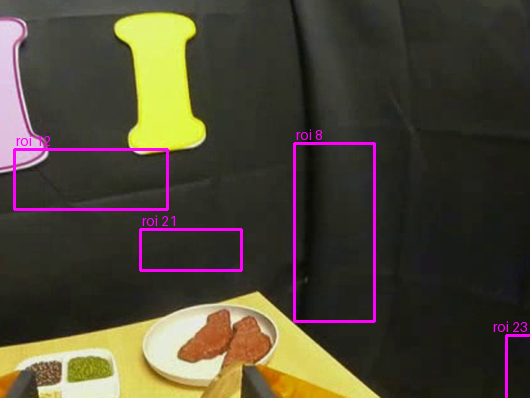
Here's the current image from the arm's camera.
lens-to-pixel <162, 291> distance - 32.6 inches
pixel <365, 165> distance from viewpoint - 37.8 inches
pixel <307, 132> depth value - 40.8 inches
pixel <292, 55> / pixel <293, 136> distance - 9.2 inches
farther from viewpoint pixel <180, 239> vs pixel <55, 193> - Pixel <180, 239>
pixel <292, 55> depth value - 39.0 inches
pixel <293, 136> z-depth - 39.6 inches
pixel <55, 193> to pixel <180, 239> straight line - 11.2 inches
